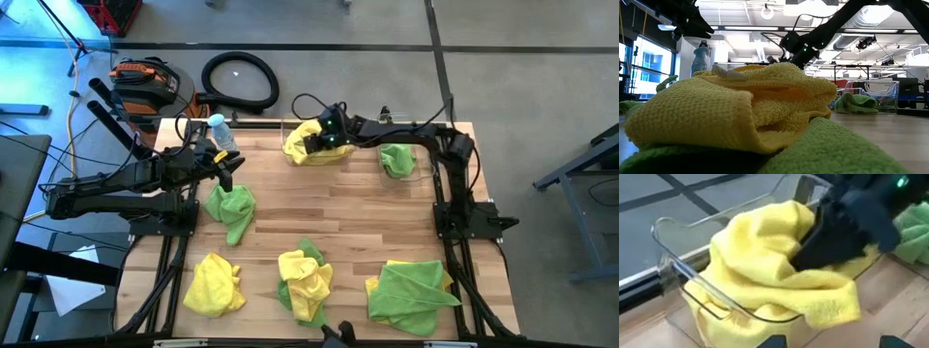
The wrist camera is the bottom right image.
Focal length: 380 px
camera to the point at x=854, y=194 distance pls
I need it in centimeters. 28.6 cm
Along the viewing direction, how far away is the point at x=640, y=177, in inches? 92.5 in
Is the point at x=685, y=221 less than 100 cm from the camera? no
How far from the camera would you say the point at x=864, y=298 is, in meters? 0.507 m
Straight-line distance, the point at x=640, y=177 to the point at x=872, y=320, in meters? 2.159 m
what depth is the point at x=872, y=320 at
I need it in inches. 18.7 in
